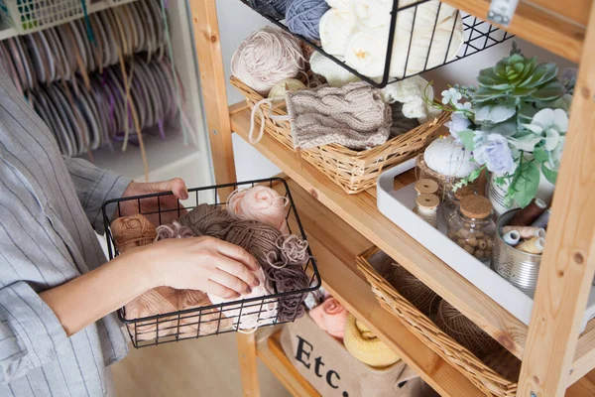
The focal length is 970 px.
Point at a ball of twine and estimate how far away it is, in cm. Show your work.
Pixel: (267, 59)
Opposite edges: (232, 73), (298, 46)
Apparent size = √((298 − 232)² + (73 − 46)²) = 71 px
True size ≈ 11.5 cm
Distance = focal length × true size / apparent size = 970 × 11.5 / 71 = 157.1 cm
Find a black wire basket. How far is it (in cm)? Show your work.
Pixel: (221, 311)
Opposite edges: (110, 257), (318, 275)
Apparent size = √((318 − 110)² + (275 − 257)²) = 209 px
True size ≈ 32.5 cm
Distance = focal length × true size / apparent size = 970 × 32.5 / 209 = 150.8 cm
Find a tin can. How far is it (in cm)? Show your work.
Pixel: (515, 260)
Opposite edges: (498, 219), (532, 297)
Apparent size = √((532 − 498)² + (297 − 219)²) = 85 px
True size ≈ 10.8 cm
Distance = focal length × true size / apparent size = 970 × 10.8 / 85 = 123.2 cm
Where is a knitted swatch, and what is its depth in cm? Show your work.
Pixel: (339, 116)
Opposite edges: (289, 115), (391, 117)
Apparent size = √((391 − 289)² + (117 − 115)²) = 102 px
True size ≈ 15.0 cm
Distance = focal length × true size / apparent size = 970 × 15.0 / 102 = 142.6 cm
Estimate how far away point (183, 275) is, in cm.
136.9
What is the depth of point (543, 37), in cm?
103.0
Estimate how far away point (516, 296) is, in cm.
123.1
